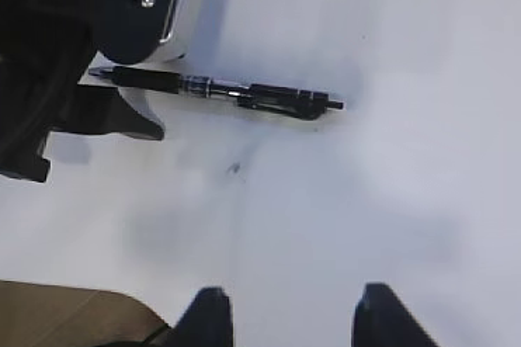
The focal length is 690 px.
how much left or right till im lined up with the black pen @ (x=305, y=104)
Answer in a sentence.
The left/right gap between the gripper fingers and the black pen @ (x=305, y=104) measures 1.5 cm right.
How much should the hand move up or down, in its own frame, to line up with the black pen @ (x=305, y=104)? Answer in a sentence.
In the gripper's frame, the vertical correction needed to align with the black pen @ (x=305, y=104) is 5.3 cm down.
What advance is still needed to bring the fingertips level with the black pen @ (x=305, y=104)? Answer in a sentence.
The forward offset of the black pen @ (x=305, y=104) from the gripper's fingertips along the gripper's pointing direction is 25.0 cm.
